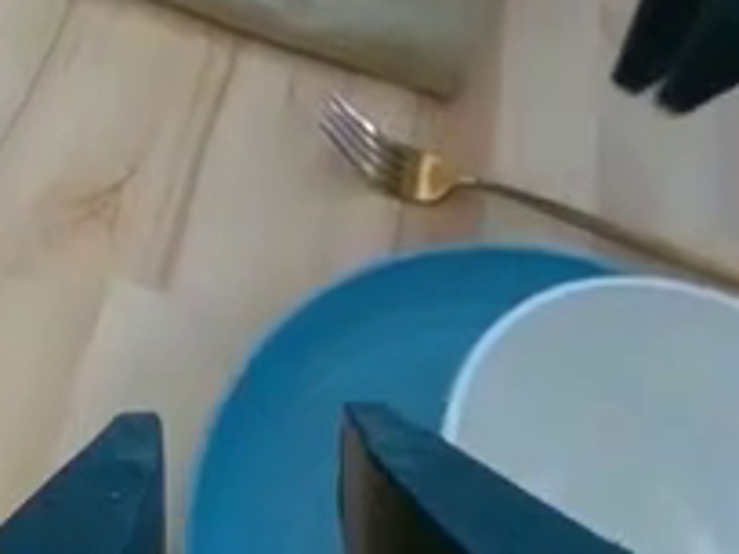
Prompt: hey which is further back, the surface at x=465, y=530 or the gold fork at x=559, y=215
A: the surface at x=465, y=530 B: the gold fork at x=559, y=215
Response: B

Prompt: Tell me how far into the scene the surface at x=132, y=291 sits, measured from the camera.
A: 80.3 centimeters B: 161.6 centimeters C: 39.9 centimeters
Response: C

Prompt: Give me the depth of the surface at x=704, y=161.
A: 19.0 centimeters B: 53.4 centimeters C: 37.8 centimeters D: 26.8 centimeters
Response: B

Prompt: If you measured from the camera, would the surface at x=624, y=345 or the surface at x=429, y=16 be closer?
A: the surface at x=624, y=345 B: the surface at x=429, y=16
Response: A

